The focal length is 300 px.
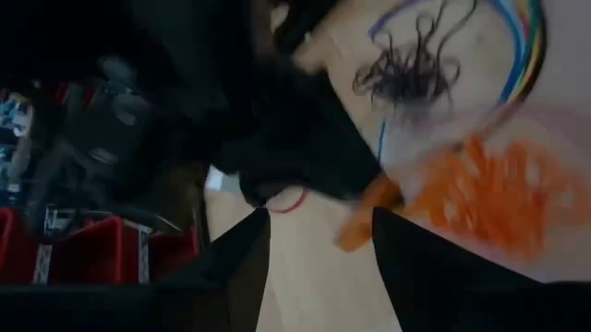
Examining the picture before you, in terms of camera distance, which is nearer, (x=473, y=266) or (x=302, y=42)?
(x=473, y=266)

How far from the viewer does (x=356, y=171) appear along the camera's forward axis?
13.9cm

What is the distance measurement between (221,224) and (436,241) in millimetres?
636

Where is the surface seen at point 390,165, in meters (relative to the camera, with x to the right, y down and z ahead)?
(0.126, -0.004, 0.408)

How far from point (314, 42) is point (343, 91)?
0.473ft

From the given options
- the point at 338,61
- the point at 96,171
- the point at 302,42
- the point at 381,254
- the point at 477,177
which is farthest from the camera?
the point at 302,42

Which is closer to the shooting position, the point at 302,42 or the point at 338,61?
the point at 338,61

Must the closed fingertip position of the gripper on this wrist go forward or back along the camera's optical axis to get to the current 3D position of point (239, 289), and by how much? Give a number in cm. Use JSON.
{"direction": "back", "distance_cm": 4.2}

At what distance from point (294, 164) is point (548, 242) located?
0.930 ft

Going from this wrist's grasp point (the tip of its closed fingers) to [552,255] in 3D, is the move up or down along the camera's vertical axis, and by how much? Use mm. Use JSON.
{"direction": "down", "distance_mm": 62}

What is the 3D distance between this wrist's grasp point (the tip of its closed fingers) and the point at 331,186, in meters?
0.033

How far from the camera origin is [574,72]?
0.951 feet

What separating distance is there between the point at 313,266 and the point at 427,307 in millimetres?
411

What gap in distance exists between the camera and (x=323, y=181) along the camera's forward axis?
0.140 metres

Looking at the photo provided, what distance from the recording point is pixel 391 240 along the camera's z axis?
8.8 cm

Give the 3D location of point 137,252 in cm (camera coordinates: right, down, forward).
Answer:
(-68.0, 35.6, 125.7)

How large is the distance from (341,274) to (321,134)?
0.335m

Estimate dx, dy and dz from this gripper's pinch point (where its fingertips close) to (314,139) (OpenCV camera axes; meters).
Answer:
(-0.002, -0.033, 0.031)

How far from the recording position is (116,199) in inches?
5.03

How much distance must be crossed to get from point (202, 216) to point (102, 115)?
61.8 centimetres

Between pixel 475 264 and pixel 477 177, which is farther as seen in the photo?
pixel 477 177

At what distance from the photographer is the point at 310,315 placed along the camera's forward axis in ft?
1.470

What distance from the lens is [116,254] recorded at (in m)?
1.186

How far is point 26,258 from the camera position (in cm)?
98.6

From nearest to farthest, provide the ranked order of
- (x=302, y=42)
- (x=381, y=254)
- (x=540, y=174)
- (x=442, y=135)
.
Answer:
1. (x=381, y=254)
2. (x=540, y=174)
3. (x=442, y=135)
4. (x=302, y=42)

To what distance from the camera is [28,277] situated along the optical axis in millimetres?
969

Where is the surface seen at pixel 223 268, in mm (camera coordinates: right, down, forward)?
(-16, 21, 63)
